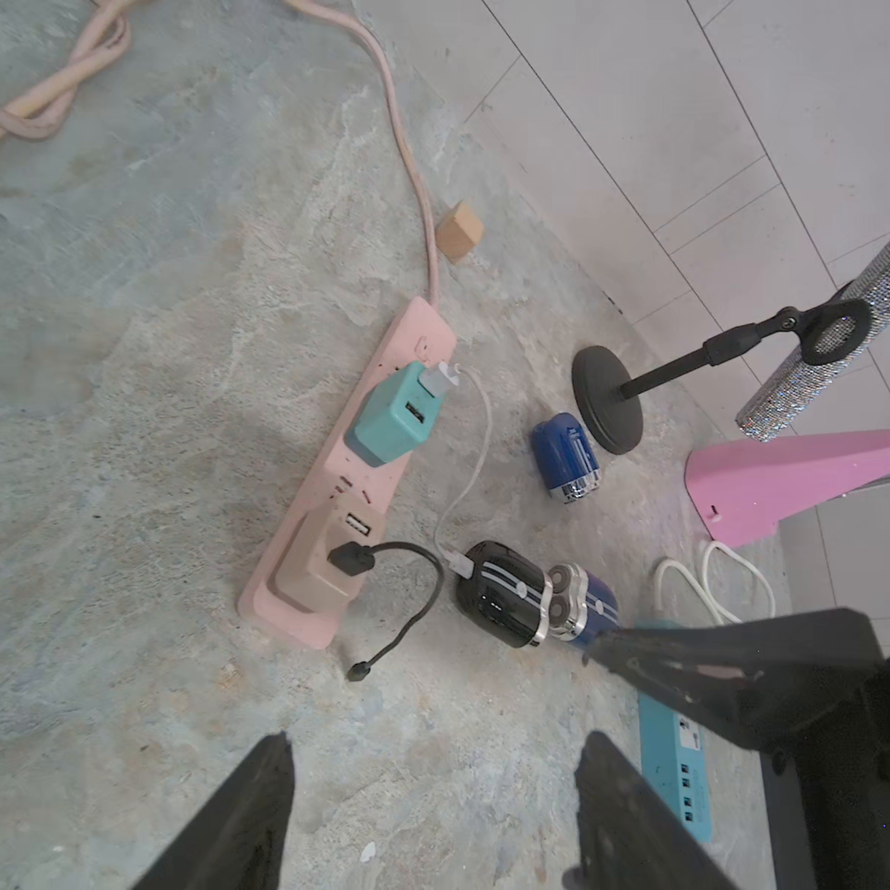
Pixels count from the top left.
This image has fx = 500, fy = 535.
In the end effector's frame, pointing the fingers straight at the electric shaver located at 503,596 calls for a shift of 43 millimeters right and 123 millimeters down.
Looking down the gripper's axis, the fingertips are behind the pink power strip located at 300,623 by 122 millimeters.
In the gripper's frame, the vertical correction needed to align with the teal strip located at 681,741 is 276 millimeters down.
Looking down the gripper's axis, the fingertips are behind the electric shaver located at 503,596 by 185 millimeters.
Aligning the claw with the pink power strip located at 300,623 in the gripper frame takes 66 millimeters left and 85 millimeters down.
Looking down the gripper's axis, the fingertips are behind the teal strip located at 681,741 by 201 millimeters.
